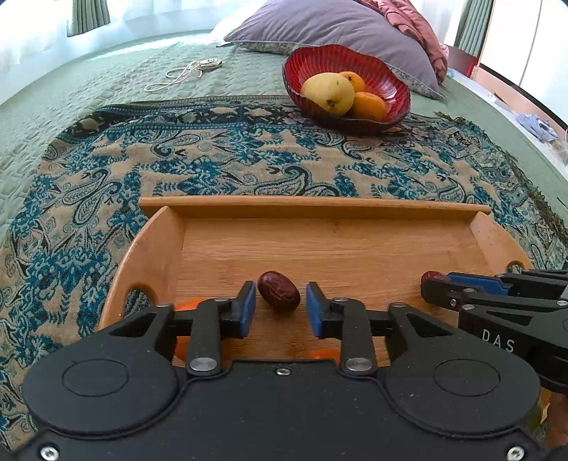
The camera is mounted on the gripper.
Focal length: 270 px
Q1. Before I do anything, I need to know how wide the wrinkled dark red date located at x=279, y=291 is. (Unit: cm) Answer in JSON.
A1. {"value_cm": 2.1}

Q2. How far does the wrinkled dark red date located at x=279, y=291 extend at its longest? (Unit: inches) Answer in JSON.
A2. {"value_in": 1.2}

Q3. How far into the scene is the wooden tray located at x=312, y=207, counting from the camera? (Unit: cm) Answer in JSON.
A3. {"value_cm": 22.1}

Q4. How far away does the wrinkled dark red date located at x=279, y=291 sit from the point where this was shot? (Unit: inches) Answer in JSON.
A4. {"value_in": 6.2}

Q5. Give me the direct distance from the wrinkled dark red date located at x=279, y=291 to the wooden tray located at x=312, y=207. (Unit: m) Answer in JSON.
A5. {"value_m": 0.088}

